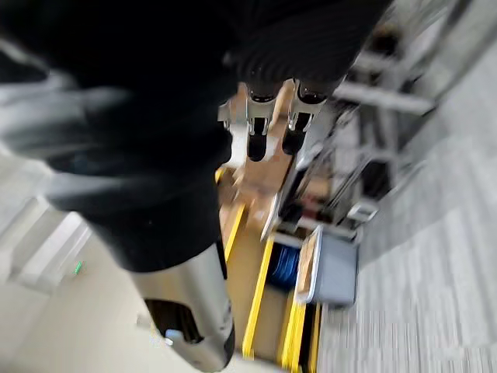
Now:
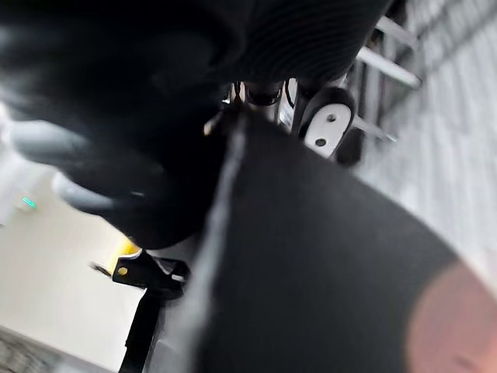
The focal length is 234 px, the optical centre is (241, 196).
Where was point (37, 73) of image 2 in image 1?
on the gripper
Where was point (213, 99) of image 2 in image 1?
on the gripper
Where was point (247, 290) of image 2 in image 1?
out of view
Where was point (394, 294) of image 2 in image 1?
out of view
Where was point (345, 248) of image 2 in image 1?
out of view
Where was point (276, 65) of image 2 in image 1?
on the gripper
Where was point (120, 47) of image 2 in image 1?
on the gripper
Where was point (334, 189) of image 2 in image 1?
out of view
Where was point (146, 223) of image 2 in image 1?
on the gripper
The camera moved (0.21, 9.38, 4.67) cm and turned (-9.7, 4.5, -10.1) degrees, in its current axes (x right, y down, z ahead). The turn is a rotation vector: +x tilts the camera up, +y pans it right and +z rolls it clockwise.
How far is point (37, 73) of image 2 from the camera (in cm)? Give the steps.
Match in image 1: it moves with the camera, so can't triangulate
Estimated depth ≈ 4.6 cm
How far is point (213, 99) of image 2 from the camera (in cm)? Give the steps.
Match in image 1: it moves with the camera, so can't triangulate
Estimated depth ≈ 6.4 cm
